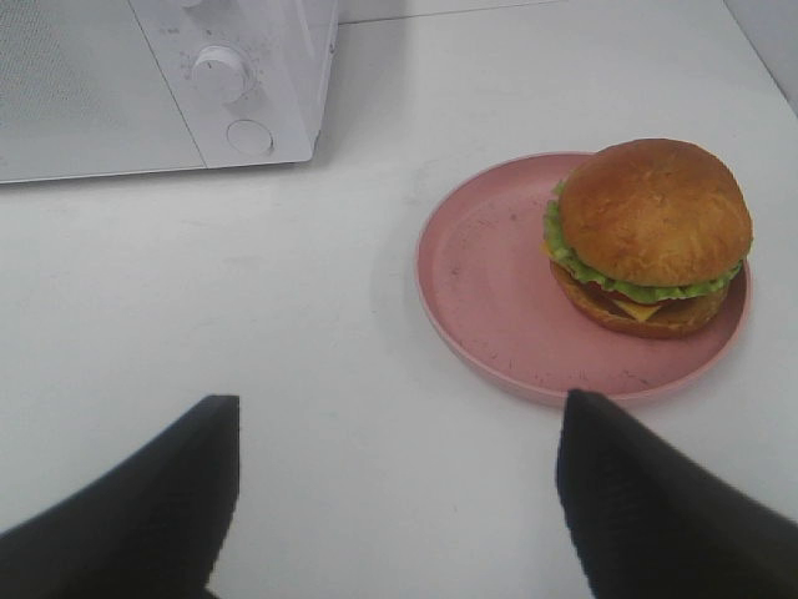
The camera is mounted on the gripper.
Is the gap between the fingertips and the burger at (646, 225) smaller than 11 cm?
nope

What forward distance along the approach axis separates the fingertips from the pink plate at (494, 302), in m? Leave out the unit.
0.284

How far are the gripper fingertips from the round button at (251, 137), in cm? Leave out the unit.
42.4

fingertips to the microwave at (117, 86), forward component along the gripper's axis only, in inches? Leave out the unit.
15.4

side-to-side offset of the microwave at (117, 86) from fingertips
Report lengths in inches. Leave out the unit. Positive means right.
-7.9

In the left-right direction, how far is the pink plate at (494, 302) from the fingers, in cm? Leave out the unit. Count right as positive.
7.0

